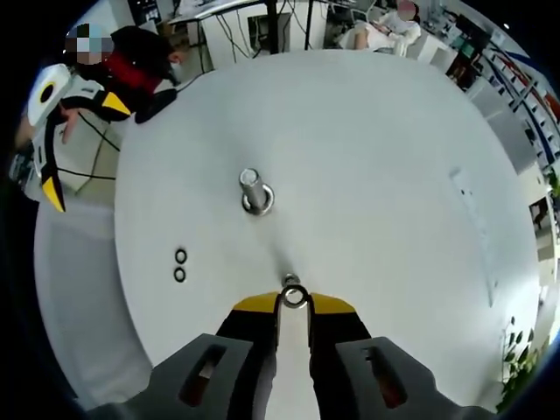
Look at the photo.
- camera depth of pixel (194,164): 23.8 centimetres
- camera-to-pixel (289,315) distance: 18.0 centimetres
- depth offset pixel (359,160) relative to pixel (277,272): 4.3 centimetres
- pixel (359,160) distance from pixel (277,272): 18.2 centimetres
